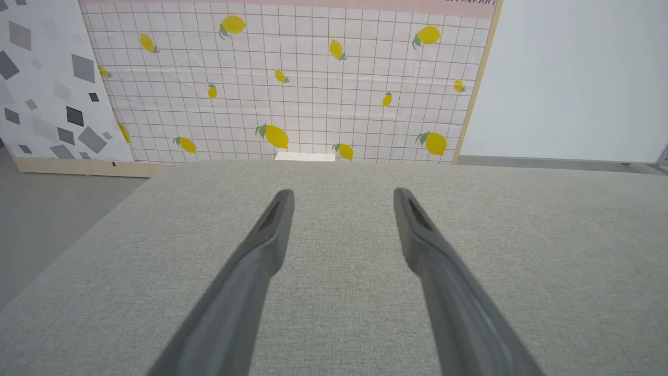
Operator: distance camera point (577, 278)
Answer in centimeters.
Robot: 23.1 cm.
Operator: which one is more distant point (348, 190) or point (408, 324)
Robot: Point (348, 190), it's more distant.
Operator: Is point (255, 286) nearer to the camera than point (398, 15), or the other way round?
Robot: Pretty sure it's point (255, 286).
Operator: What's the z-distance of point (188, 250) from the camera, in centimeters?
Robot: 25.9 cm or so.
